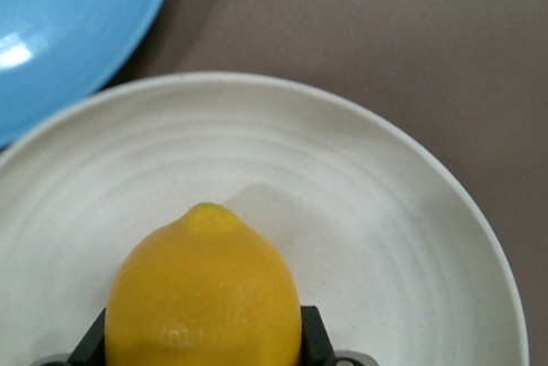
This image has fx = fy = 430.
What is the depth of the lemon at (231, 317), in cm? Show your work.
Real size ~ 5.7 cm
Opposite edges: (106, 317), (300, 317)
Size in the image = 300 - 106 = 194 px
Distance from the camera = focal length * real size / size in the image = 430 * 5.7 / 194 = 12.6 cm
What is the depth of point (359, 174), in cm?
15.0
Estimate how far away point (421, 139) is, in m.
0.173
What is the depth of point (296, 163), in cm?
15.5
